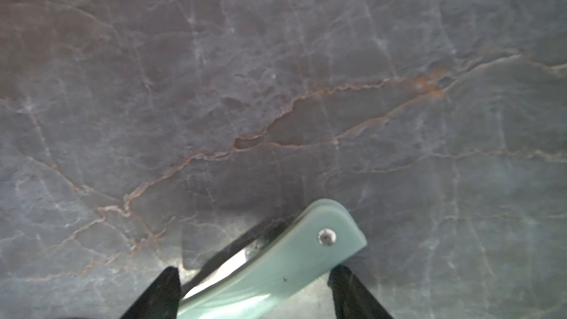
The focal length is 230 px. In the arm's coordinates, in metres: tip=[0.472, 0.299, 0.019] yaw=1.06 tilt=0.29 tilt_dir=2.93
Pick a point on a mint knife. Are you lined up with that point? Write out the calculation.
Mint knife: at (278, 259)
Going straight down, the gripper lands at: (253, 282)
Error right in the image ~ 0.010 m
Error up in the image ~ 0.013 m
Image right, in the arm's axes = (cos(yaw), sin(yaw)) = (cos(1.06), sin(1.06)) = (0.489, 0.872)
Image up, in the arm's axes = (-sin(yaw), cos(yaw)) = (-0.872, 0.489)
Move = error right * image right + error up * image up = 0.010 * (0.489, 0.872) + 0.013 * (-0.872, 0.489) = (-0.006, 0.015) m
Goal = tip + move = (0.472, 0.299) + (-0.006, 0.015) = (0.466, 0.314) m
Distance to move = sqrt((-0.006)**2 + 0.015**2) = 0.016 m
Lined up (within 0.02 m)? 0.016 < 0.02, so yes
